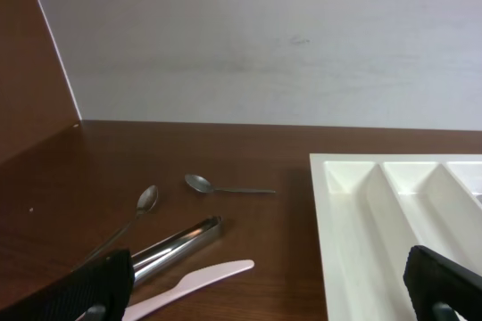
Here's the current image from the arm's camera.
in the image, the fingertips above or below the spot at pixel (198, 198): below
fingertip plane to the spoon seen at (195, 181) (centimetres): 29.5
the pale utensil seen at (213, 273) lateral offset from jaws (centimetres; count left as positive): +5.8
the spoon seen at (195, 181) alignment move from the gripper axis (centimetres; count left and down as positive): +11.0, +14.0
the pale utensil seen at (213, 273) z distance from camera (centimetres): 29.5
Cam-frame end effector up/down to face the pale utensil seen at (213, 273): down
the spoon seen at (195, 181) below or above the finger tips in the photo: above
